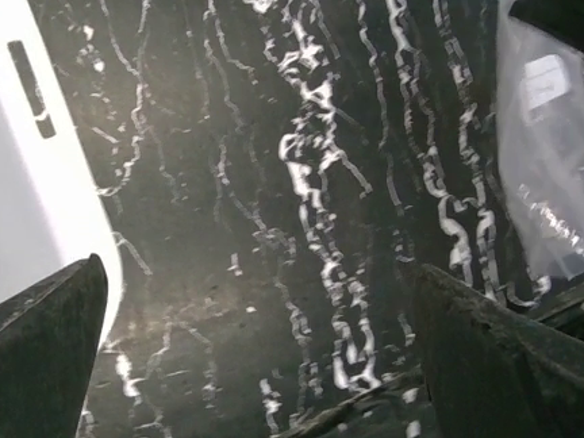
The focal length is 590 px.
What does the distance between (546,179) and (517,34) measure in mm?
145

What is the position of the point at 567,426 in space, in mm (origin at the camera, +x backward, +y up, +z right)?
(-71, -24, 32)

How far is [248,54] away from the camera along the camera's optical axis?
421 mm

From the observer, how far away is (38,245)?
0.225m

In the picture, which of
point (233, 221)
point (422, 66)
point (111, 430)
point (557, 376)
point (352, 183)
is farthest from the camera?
point (422, 66)

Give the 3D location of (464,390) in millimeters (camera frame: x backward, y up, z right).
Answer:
(-106, -30, 30)

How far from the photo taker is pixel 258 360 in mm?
426

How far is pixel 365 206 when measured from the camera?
1.566ft

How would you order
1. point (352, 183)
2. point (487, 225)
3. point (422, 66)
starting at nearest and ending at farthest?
point (352, 183) < point (422, 66) < point (487, 225)

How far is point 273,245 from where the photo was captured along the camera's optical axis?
432 mm

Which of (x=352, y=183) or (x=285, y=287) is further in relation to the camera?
(x=352, y=183)

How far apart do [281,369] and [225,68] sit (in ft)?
0.733

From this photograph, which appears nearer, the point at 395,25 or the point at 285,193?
the point at 285,193

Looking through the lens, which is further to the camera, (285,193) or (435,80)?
(435,80)

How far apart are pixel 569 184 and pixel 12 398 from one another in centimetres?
61.1

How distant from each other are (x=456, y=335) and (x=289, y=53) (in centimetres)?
36.3

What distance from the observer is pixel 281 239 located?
436mm

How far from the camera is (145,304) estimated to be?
38.1 cm

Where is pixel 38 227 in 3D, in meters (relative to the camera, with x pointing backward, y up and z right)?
(-0.217, -0.003, -0.096)

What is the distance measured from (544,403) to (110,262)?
17.9cm

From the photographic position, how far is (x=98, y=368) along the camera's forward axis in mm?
364

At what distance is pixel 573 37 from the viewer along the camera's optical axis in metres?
0.375

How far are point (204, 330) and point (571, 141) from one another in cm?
42.5
